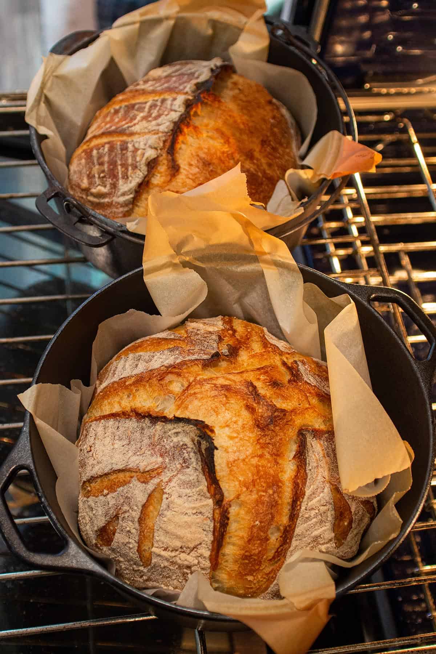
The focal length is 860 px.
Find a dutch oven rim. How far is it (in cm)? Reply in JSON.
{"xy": [120, 228], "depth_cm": 69.4}
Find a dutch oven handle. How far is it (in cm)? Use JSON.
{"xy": [68, 219], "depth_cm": 73.2}
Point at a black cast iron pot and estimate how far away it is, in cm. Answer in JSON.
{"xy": [129, 244], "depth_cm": 70.5}
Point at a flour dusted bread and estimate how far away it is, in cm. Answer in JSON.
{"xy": [213, 461], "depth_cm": 59.6}
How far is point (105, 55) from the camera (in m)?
0.822
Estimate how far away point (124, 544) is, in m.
0.599
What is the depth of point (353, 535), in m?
0.616
